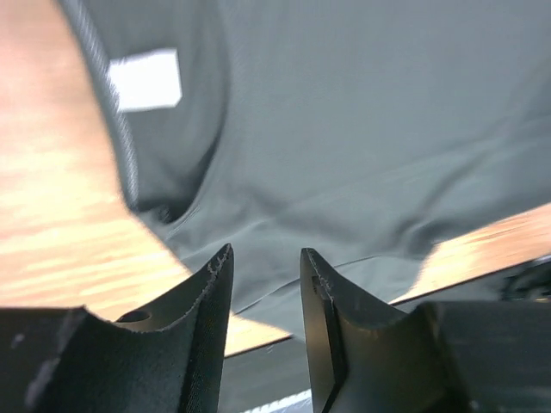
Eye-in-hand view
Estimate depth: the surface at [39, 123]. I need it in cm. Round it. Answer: Its depth is about 16 cm.
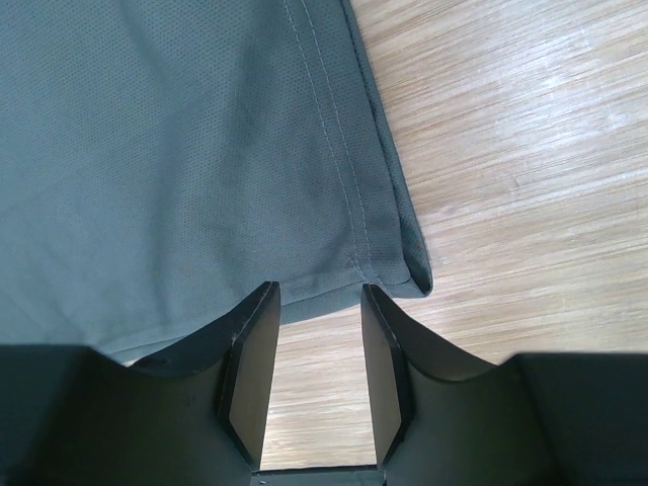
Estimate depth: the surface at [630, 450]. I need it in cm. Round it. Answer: Its depth is about 3 cm.
